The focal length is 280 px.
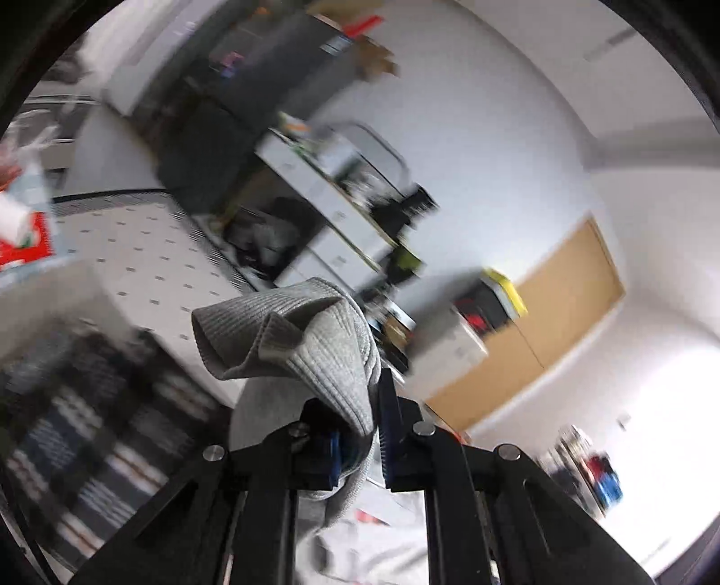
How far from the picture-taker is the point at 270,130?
1.152m

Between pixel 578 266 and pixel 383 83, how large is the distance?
1926mm

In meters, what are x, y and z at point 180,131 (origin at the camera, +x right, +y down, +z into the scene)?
(-1.045, -1.030, 1.116)

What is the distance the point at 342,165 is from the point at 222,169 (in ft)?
2.086

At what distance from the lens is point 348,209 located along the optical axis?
4.172 ft

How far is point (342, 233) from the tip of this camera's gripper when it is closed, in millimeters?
1254

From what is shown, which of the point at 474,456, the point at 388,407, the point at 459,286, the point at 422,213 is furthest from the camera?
the point at 459,286

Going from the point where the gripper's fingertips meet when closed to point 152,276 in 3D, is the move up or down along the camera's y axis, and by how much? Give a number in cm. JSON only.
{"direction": "up", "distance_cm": 16.1}

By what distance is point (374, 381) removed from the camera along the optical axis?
4.44 inches

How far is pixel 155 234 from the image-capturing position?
39.51 inches

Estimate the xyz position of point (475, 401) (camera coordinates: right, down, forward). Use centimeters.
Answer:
(96.4, 78.2, 209.4)

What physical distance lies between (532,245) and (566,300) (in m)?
0.569

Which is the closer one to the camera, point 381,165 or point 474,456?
point 474,456

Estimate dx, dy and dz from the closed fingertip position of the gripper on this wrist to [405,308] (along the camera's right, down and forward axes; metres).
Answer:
(0.311, -0.035, 1.754)

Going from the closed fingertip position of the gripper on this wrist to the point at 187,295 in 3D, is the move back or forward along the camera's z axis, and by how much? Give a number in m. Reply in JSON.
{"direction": "forward", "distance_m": 0.852}

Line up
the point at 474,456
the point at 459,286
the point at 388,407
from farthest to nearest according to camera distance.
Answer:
the point at 459,286, the point at 388,407, the point at 474,456

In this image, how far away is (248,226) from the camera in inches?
54.70

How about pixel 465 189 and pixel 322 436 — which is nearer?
pixel 322 436

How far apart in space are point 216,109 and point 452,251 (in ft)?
5.527

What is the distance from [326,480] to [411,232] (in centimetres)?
176.3

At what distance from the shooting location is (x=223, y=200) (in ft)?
4.626

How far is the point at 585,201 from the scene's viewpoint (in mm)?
1459

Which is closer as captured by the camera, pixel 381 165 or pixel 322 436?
pixel 322 436

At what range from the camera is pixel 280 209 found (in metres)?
1.587

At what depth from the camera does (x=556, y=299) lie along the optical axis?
1.741 metres

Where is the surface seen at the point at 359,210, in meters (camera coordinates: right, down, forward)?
(-0.002, -0.469, 1.278)

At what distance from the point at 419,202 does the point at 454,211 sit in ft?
1.616
